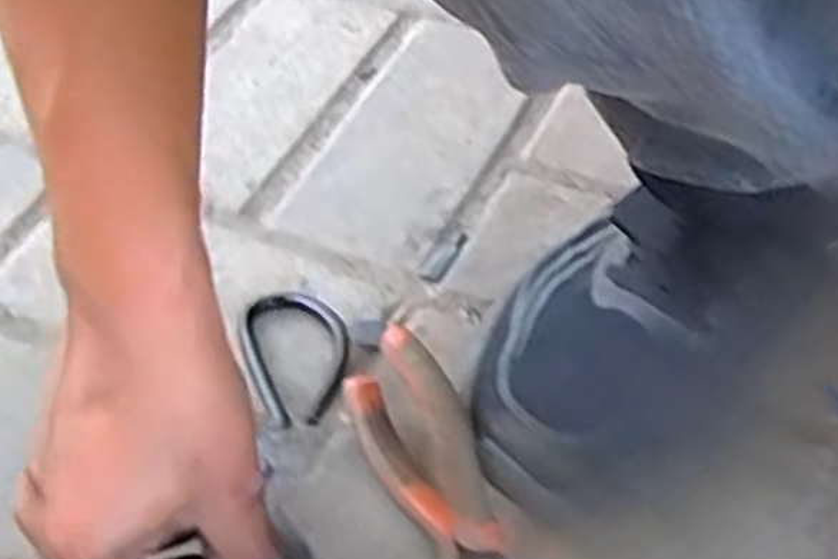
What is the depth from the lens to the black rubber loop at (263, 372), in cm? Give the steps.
Opposite edges: (289, 291), (288, 428)
Physical span parallel to the image plane ≈ 6.1 cm
Span in pixels = √((289 - 288)² + (428 - 291)²) = 137 px
Focal length ≈ 1030 px
Depth = focal length · physical span / span in pixels = 1030 · 6.1 / 137 = 45.9 cm
